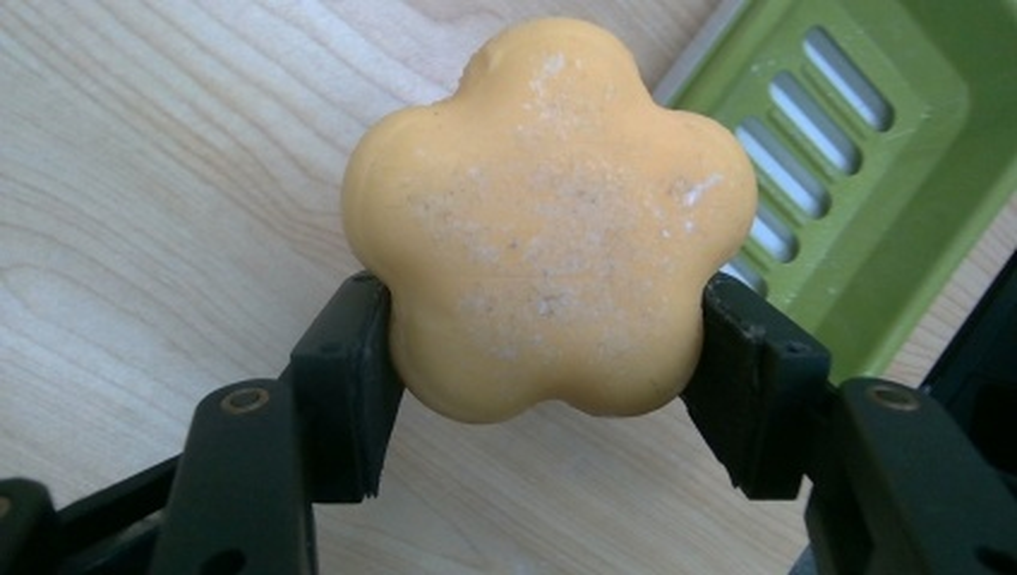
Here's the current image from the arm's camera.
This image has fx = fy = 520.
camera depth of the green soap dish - 168 mm.
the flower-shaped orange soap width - 60 mm.
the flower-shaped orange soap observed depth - 71 mm.
